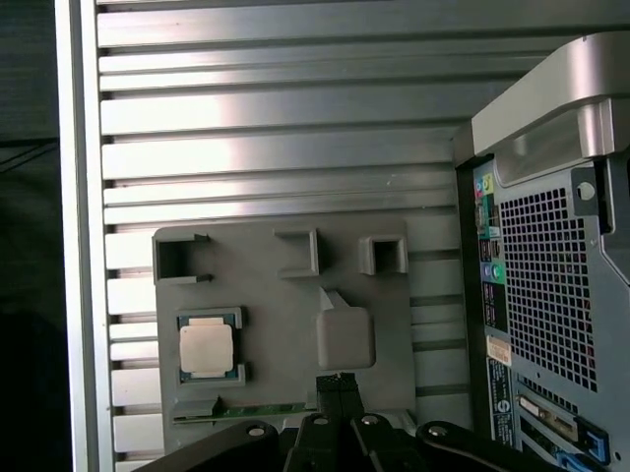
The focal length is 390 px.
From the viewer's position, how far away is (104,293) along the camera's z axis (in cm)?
34.2

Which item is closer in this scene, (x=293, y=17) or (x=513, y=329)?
(x=513, y=329)

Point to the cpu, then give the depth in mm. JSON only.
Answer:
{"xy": [206, 347], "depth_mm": 319}

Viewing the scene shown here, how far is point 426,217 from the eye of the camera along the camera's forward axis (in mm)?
348

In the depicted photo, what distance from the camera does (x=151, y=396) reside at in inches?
13.35

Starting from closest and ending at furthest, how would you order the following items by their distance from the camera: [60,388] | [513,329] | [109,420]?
[513,329] → [109,420] → [60,388]

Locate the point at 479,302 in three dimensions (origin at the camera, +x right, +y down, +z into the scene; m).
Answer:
(0.141, 0.053, 0.328)

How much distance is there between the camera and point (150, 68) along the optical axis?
349 mm

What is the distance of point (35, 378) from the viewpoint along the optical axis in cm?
117.1

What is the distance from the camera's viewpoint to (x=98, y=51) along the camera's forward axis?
351 millimetres

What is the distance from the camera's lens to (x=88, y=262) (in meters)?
0.346

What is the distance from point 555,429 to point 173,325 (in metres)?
0.295

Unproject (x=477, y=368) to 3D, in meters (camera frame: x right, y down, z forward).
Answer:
(0.139, 0.108, 0.328)

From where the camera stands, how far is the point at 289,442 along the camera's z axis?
107 mm

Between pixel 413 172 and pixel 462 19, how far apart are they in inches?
5.88

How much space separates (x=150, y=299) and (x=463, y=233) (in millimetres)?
277

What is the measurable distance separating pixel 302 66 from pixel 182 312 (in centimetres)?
24.0
